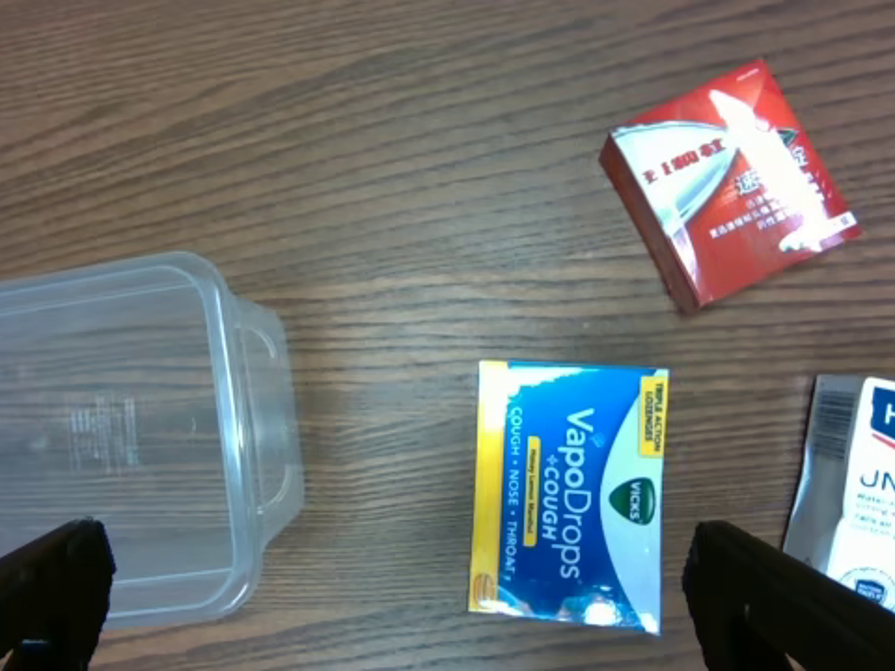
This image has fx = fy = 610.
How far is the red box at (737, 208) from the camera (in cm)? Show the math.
True span ≈ 8.5 cm
Opposite edges: (679, 99), (772, 273)
Span in the image = √((772 - 679)² + (273 - 99)²) = 197 px
Depth = focal length × true span / span in the image = 610 × 8.5 / 197 = 26.3 cm
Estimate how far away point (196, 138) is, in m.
0.34
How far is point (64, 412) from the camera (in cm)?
33.7
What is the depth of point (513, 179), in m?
0.30
